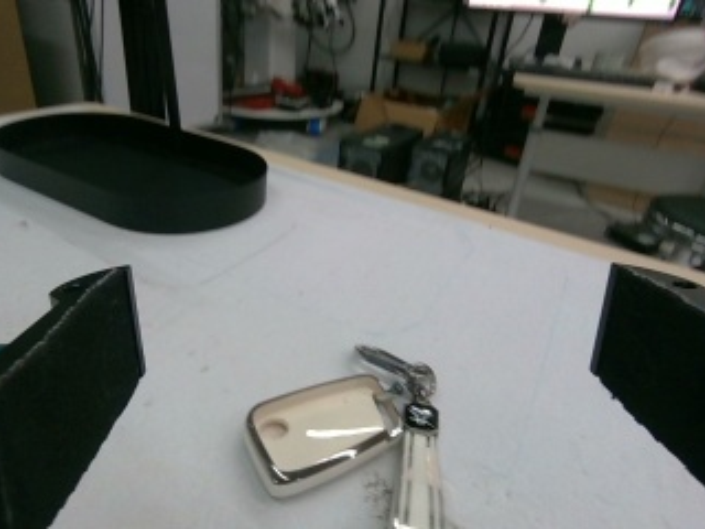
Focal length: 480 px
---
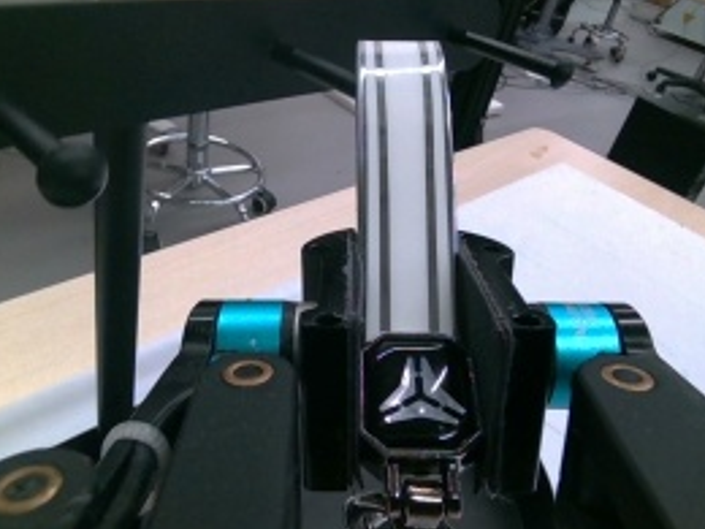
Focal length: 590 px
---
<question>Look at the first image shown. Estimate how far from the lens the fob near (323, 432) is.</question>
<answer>approx. 20.3 cm</answer>
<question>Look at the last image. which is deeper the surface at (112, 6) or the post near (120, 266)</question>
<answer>the post near (120, 266)</answer>
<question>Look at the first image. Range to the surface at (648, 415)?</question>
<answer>approx. 8.6 cm</answer>
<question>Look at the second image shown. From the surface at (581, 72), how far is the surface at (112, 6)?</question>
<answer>approx. 369.2 cm</answer>
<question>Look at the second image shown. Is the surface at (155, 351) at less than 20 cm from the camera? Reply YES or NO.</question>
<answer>NO</answer>
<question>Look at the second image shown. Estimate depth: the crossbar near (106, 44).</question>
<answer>approx. 10.8 cm</answer>
